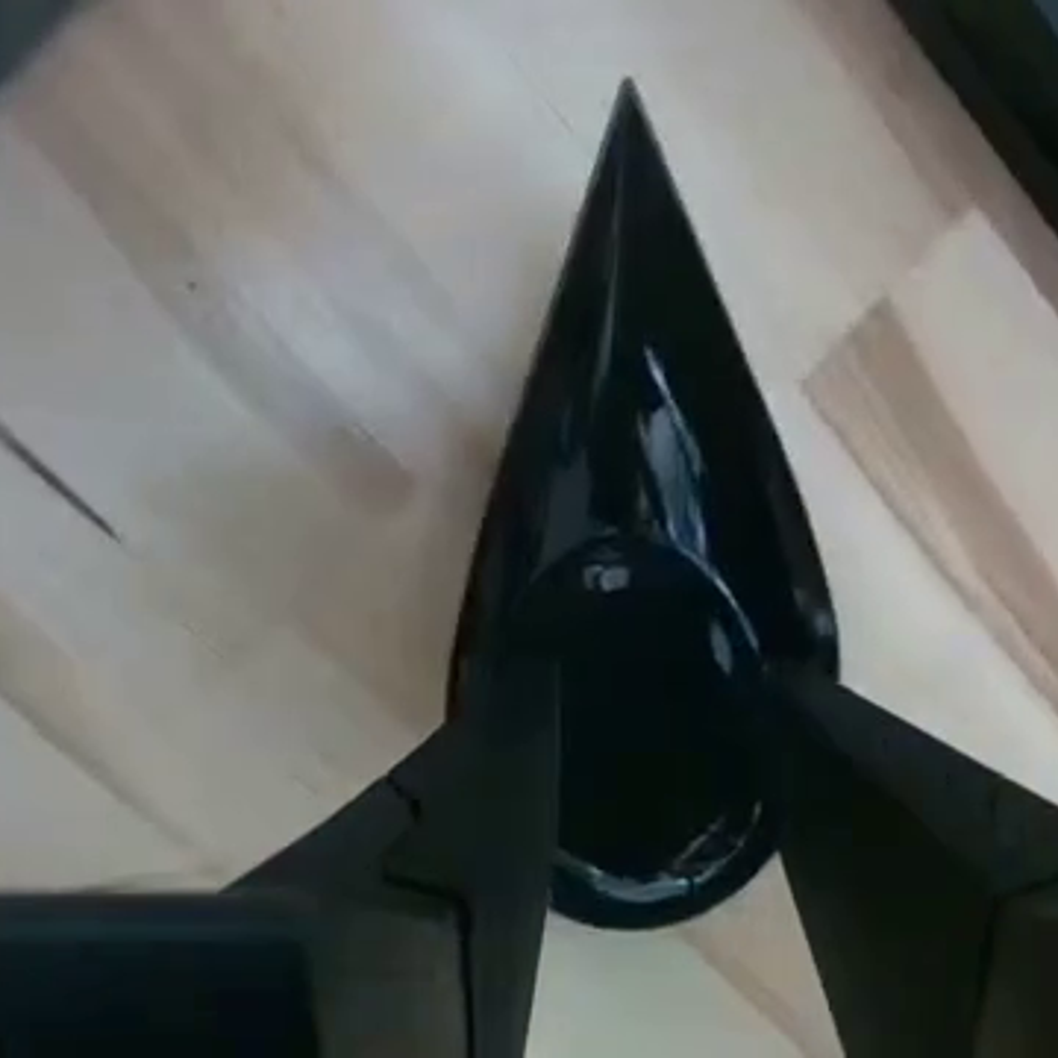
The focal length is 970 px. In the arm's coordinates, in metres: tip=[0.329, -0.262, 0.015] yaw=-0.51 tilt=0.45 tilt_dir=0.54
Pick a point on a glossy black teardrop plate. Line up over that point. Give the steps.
Glossy black teardrop plate: at (645, 583)
Spot straight below the gripper: (661, 693)
Offset right in the picture ≈ -0.003 m
Offset up in the picture ≈ 0.013 m
Picture right, in the arm's axes = (cos(yaw), sin(yaw)) = (cos(-0.51), sin(-0.51)) = (0.873, -0.488)
Picture up, in the arm's axes = (-sin(yaw), cos(yaw)) = (0.488, 0.873)
Move = offset right · picture right + offset up · picture up = -0.003 · (0.873, -0.488) + 0.013 · (0.488, 0.873) = (0.004, 0.013) m
Target = tip + move = (0.329, -0.262) + (0.004, 0.013) = (0.333, -0.249) m
Distance to move = √(0.004² + 0.013²) = 0.014 m
Lined up before moving (within 0.02 m)? 0.014 < 0.02, so yes
